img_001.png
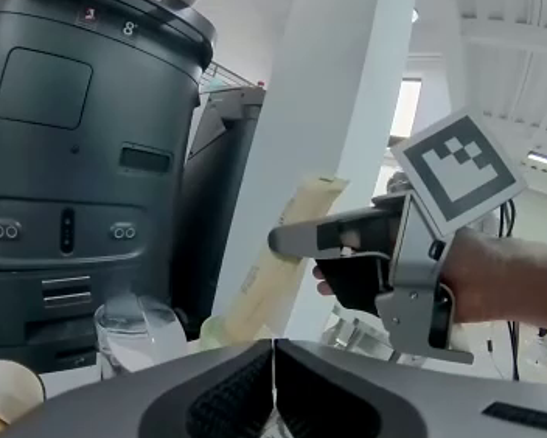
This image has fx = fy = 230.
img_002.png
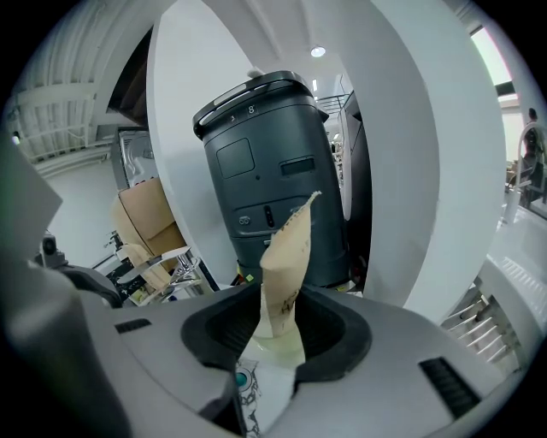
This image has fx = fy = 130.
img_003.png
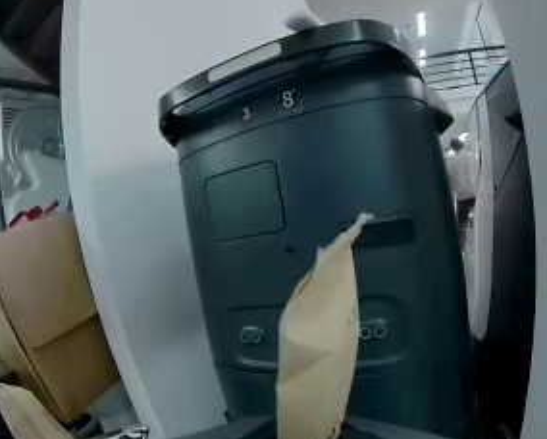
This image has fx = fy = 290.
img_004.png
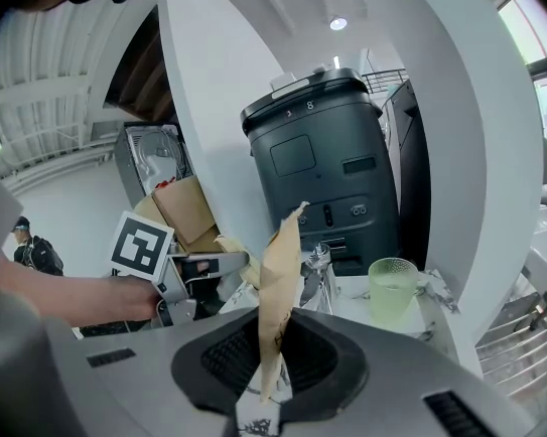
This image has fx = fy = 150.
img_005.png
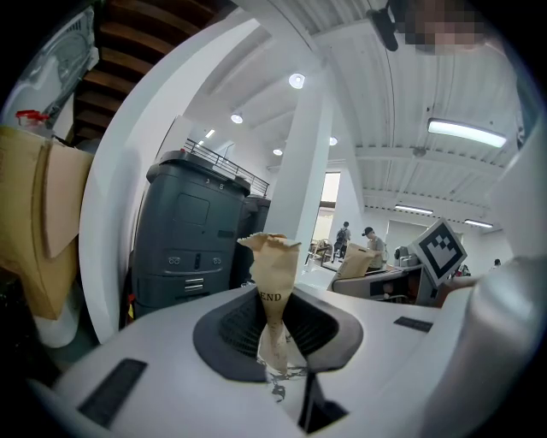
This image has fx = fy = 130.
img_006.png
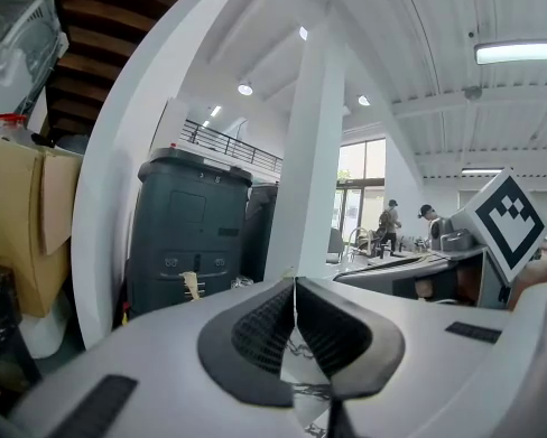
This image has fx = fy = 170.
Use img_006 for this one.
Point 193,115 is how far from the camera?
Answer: About 456.6 cm.
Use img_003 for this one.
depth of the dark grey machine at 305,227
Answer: About 47.2 cm.
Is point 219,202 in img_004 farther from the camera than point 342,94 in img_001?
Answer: Yes.
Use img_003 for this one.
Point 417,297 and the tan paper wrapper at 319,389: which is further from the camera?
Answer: Point 417,297.
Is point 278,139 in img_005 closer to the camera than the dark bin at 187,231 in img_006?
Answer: No.
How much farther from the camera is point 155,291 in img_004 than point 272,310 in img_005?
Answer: 5.8 cm.
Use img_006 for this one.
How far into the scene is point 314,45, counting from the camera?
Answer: About 77.9 cm.
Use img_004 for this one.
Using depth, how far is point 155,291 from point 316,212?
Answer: About 54.4 cm.
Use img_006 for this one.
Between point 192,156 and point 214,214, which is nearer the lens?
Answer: Point 192,156.
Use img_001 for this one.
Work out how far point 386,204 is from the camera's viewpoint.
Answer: About 14.8 cm.
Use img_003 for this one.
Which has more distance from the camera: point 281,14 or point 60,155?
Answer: Point 281,14.
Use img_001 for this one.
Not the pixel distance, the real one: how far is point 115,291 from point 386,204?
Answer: About 57.1 cm.
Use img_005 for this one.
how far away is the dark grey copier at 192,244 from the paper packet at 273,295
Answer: About 60.8 cm.
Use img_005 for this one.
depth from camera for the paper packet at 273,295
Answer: About 8.7 cm.
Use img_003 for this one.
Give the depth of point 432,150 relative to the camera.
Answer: About 44.0 cm.
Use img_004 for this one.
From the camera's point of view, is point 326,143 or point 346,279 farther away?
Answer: Point 326,143.
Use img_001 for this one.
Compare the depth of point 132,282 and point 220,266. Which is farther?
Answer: Point 220,266.
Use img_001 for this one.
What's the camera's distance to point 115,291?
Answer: About 46.8 cm.
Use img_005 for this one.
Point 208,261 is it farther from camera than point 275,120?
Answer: No.
